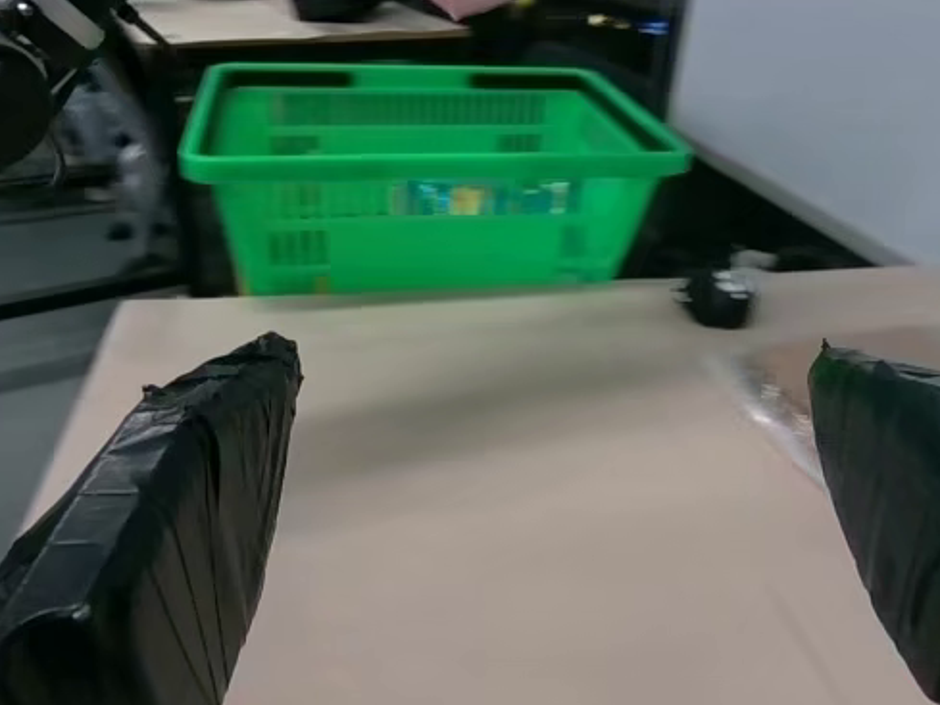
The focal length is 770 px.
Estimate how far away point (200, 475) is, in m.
0.069
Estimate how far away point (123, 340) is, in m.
0.554
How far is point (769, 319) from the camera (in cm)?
62.4
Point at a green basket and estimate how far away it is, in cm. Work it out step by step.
Location: (345, 210)
Endpoints: (189, 179), (656, 179)
Size in pixels = 656 − 189 = 467 px
True size ≈ 36.9 cm
Depth = focal length × true size / size in pixels = 770 × 36.9 / 467 = 60.8 cm
